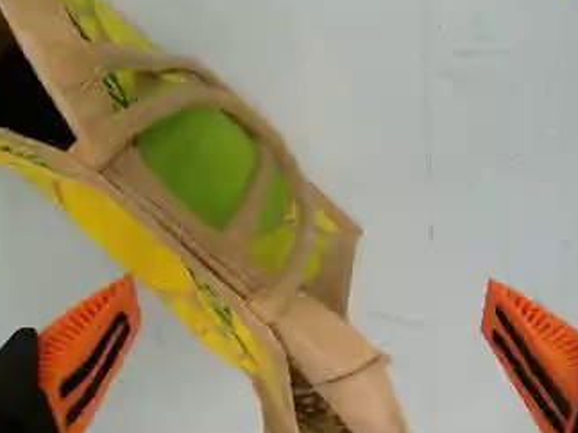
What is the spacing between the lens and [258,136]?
498 millimetres

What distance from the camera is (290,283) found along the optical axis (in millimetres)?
291

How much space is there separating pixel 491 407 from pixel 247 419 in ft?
1.129

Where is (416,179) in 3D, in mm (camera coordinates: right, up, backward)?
(165, 49, -548)

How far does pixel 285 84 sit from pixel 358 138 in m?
0.113

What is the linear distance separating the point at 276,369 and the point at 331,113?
347mm

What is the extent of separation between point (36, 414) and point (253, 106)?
17.45 inches

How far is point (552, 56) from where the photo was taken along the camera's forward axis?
0.533 m

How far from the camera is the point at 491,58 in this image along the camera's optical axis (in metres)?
0.529

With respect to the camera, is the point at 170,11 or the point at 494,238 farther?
the point at 494,238

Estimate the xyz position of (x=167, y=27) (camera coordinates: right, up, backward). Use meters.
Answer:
(-0.143, 0.222, -0.499)

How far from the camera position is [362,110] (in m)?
0.529

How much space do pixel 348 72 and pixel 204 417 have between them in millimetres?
486

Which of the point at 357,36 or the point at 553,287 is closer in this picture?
the point at 357,36

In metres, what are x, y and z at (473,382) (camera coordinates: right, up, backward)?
(0.259, -0.232, -0.598)

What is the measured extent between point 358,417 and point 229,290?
4.55 inches

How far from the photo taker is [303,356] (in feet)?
0.902

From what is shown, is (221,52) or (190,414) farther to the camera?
(190,414)

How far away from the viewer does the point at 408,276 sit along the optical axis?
568 millimetres

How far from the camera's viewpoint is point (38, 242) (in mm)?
533

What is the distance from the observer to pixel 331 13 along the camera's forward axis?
508 mm
